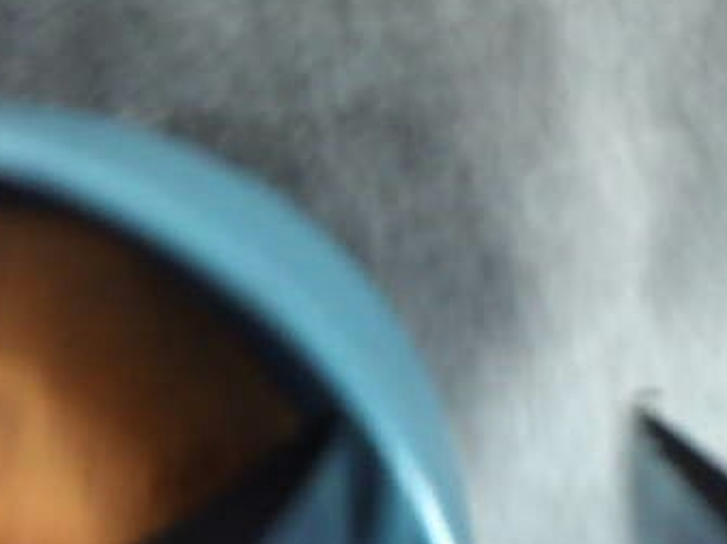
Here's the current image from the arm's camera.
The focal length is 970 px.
> How should the jaws travel relative to themselves to get to the lumpy orange-brown potato?
Should be 5.3 centimeters left, 1.7 centimeters up and 2.1 centimeters back.
